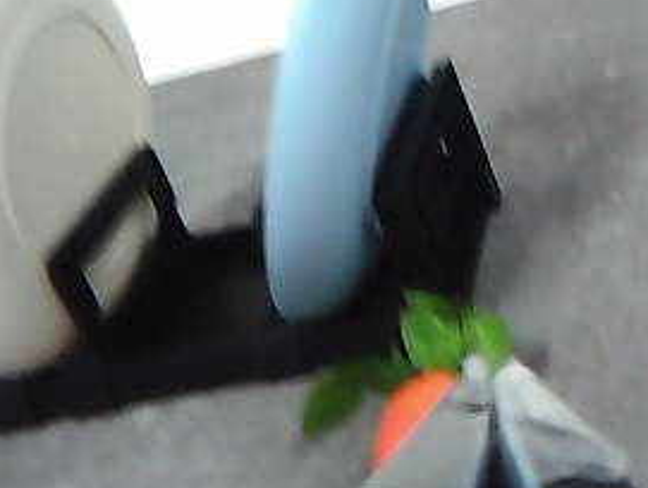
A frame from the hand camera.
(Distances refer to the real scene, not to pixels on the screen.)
Going straight from point (283,125) to point (173,472) covers 16 centimeters.
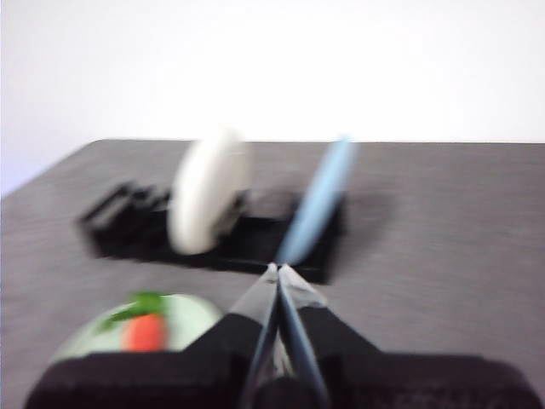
Going straight from point (469,298) to point (426,36) covers 46 centimeters.
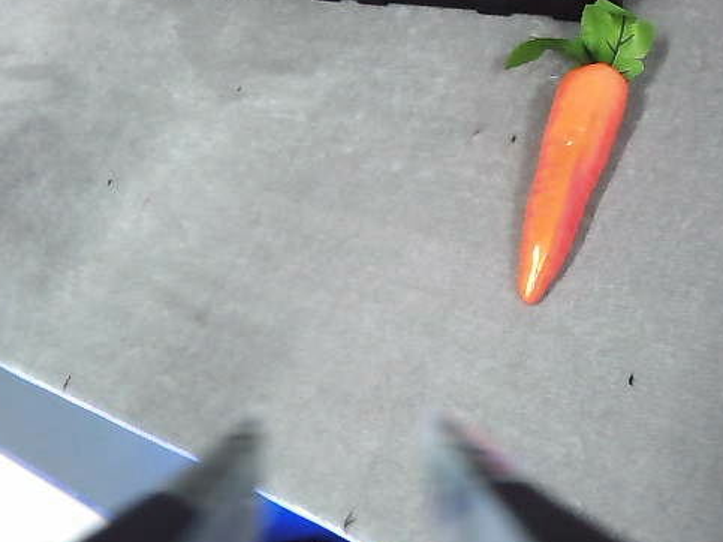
Going straight from point (553,168) to point (530,402) covers 13 centimeters.
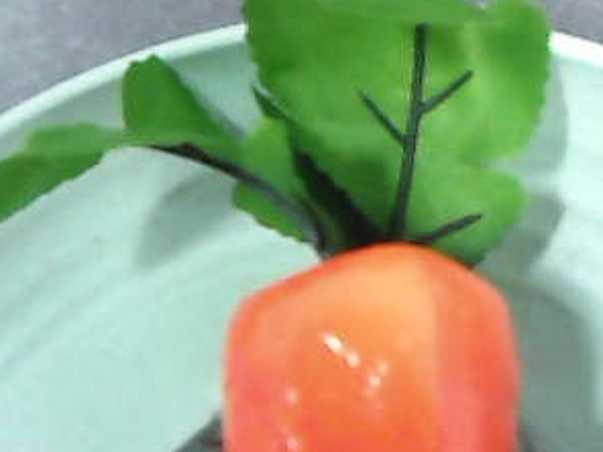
Going straight from point (74,117) to point (333,70) covers 4 centimeters.
